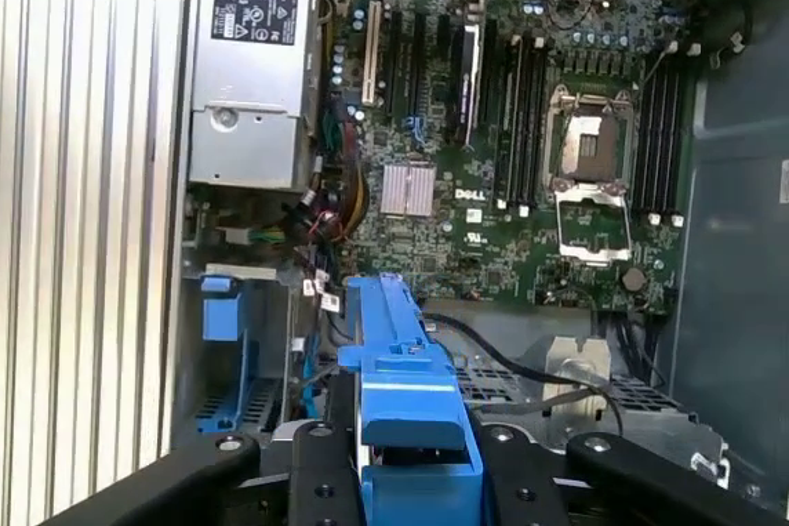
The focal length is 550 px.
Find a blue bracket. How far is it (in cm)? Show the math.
Position in the image: (413, 409)
Edge pixels: (361, 417), (461, 399)
Apparent size = √((461 − 361)² + (417 − 399)²) = 102 px
True size ≈ 2.0 cm
Depth = focal length × true size / apparent size = 550 × 2.0 / 102 = 10.8 cm
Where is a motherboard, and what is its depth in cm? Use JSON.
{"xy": [520, 111], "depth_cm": 48.0}
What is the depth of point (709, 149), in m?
0.466
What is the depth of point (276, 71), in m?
0.334
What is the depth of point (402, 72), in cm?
48.1
